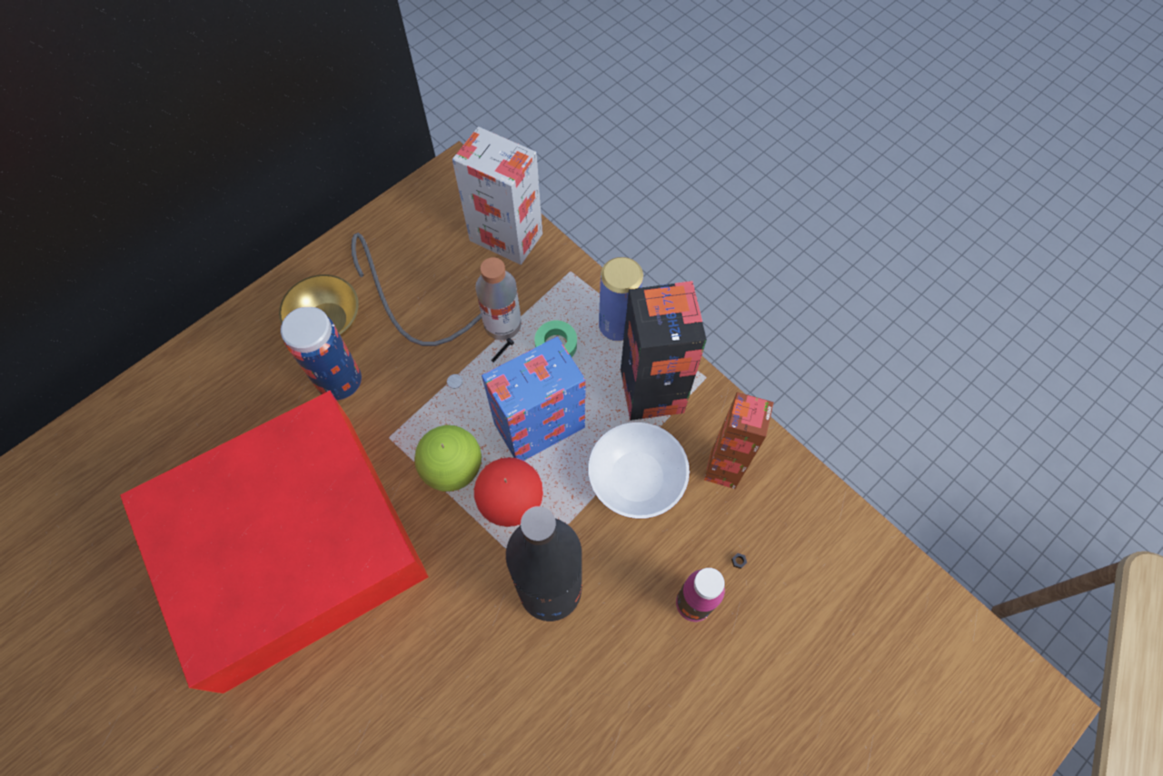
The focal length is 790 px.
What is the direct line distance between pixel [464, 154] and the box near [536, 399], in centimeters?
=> They're about 34.5 cm apart.
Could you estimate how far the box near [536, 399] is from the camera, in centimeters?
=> Close to 89.2 cm.
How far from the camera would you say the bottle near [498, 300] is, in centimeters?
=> Somewhere near 100.1 cm.
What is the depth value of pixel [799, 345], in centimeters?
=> It's 190.7 cm away.
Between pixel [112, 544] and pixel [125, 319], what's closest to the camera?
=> Pixel [112, 544] is nearer.
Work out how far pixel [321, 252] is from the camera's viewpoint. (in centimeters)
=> Approximately 115.5 cm.
